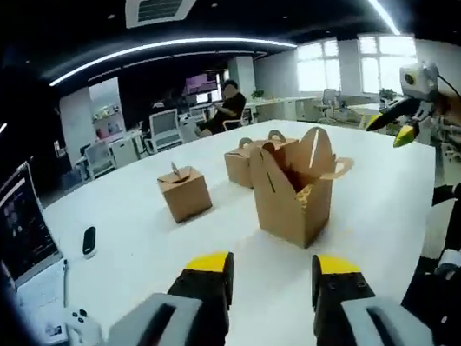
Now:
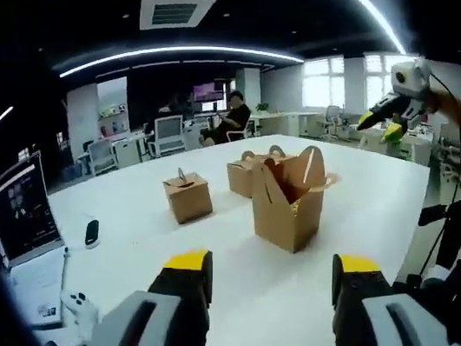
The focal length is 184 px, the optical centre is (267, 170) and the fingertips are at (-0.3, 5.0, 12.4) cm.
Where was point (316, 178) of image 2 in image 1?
[324, 163]
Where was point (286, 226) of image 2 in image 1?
[295, 218]
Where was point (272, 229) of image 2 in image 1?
[278, 222]
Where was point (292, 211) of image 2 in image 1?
[299, 201]
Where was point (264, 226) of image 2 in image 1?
[269, 219]
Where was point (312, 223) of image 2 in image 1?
[322, 214]
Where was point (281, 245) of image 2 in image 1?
[290, 240]
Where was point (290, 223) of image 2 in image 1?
[299, 216]
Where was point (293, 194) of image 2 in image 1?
[298, 181]
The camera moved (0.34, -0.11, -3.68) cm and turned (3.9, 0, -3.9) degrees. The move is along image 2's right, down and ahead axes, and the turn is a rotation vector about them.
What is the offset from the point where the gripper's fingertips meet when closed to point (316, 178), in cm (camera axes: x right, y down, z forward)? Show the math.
Same point in image 1: (324, 163)
Lens distortion: small
Without the rotation = (324, 163) rotated by (-3.9, 0, 3.9) degrees = (324, 179)
Parallax in x = 324 - 316 = 8 px, too small to triangulate
Depth ≈ 35.4 cm
Right of the camera ≈ 9.7 cm
Down from the camera ≈ 1.6 cm
Offset = (right, down, depth) - fingertips = (9.7, 1.6, 35.4) - (-0.3, 5.0, 12.4) = (10.0, -3.4, 23.0) cm
Between the fingers? no
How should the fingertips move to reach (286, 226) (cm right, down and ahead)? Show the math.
Same point in image 1: (295, 218)
Lens distortion: small
Without the rotation = (295, 218) rotated by (-3.9, 0, 3.9) degrees = (292, 233)
Parallax in y = 233 - 226 = 7 px, too small to triangulate
Depth ≈ 29.3 cm
Right of the camera ≈ 3.2 cm
Down from the camera ≈ 9.2 cm
Offset = (right, down, depth) - fingertips = (3.2, 9.2, 29.3) - (-0.3, 5.0, 12.4) = (3.5, 4.2, 16.9) cm
Between the fingers? no
